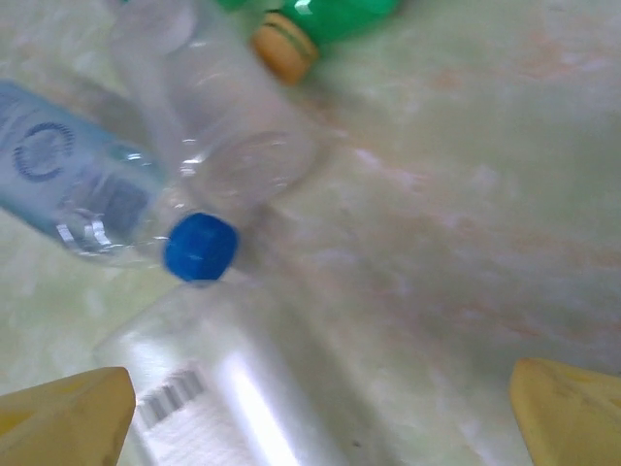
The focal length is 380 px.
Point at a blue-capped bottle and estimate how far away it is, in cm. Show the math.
Position in the image: (81, 184)
Endpoints: (73, 251), (130, 144)
Apparent size = √((130 - 73)² + (251 - 144)²) = 121 px
True size ≈ 5.3 cm
Depth = focal length × true size / apparent size = 380 × 5.3 / 121 = 16.6 cm
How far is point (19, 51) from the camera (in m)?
0.252
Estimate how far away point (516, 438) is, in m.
0.163
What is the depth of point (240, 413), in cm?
13.6
